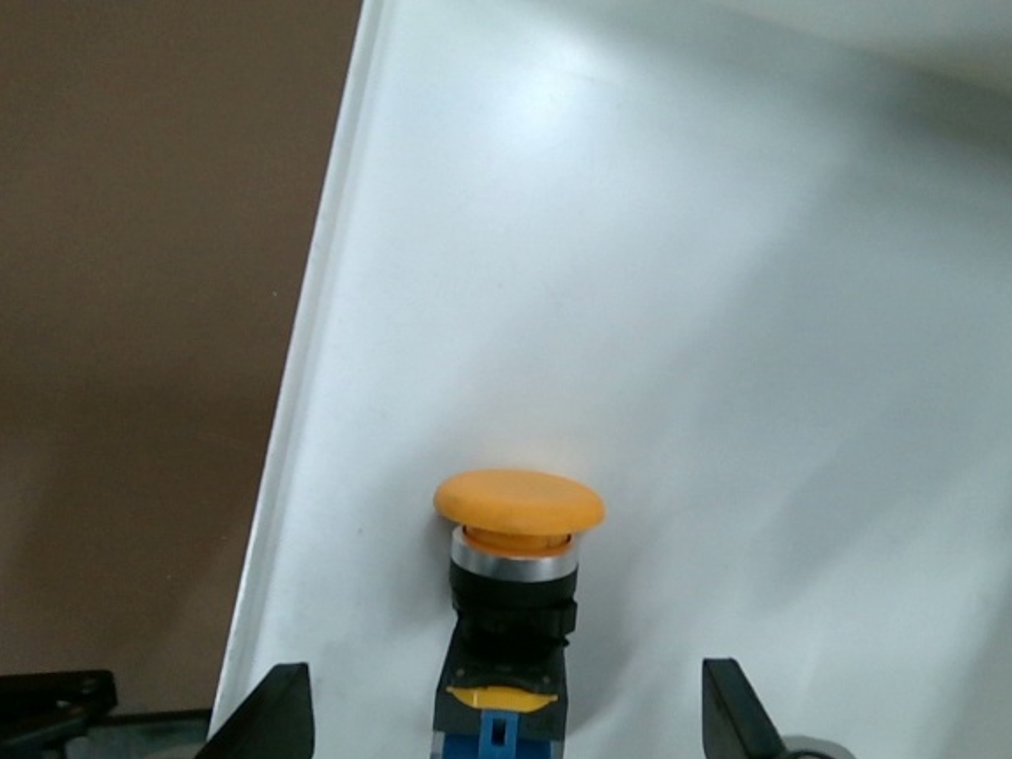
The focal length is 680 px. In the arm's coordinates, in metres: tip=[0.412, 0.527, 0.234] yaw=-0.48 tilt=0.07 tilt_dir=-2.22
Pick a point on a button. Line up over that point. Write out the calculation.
Button: pixel (511, 601)
Going straight down, the gripper lands at: (506, 673)
Offset right in the image ~ 0.001 m
Offset up in the image ~ 0.015 m
Image right, in the arm's axes = (cos(yaw), sin(yaw)) = (cos(-0.48), sin(-0.48)) = (0.887, -0.462)
Image up, in the arm's axes = (-sin(yaw), cos(yaw)) = (0.462, 0.887)
Move = offset right * image right + offset up * image up = 0.001 * (0.887, -0.462) + 0.015 * (0.462, 0.887) = (0.008, 0.013) m
Goal = tip + move = (0.412, 0.527) + (0.008, 0.013) = (0.420, 0.540) m
Distance to move = sqrt(0.008**2 + 0.013**2) = 0.015 m
Lined up already (within 0.02 m)? 0.015 < 0.02, so yes
